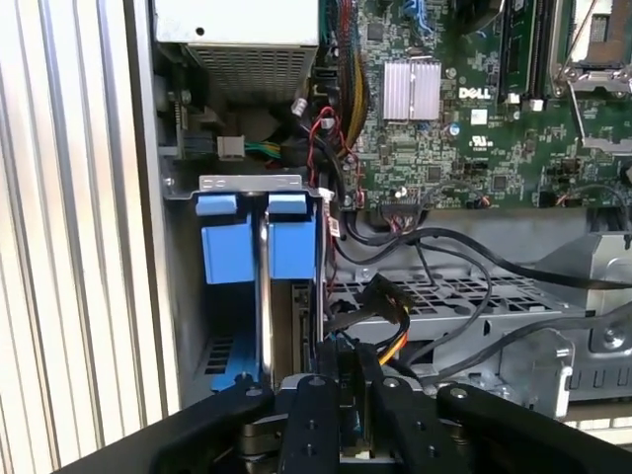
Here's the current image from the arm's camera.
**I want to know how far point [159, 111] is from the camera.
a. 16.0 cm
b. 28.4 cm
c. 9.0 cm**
a.

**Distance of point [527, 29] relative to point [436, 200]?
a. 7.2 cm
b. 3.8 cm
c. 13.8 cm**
c.

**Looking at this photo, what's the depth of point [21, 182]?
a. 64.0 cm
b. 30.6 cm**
b.

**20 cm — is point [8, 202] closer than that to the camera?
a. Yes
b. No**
b.

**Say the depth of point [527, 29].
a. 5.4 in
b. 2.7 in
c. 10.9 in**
c.

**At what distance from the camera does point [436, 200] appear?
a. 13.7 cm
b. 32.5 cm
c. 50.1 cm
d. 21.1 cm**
b.

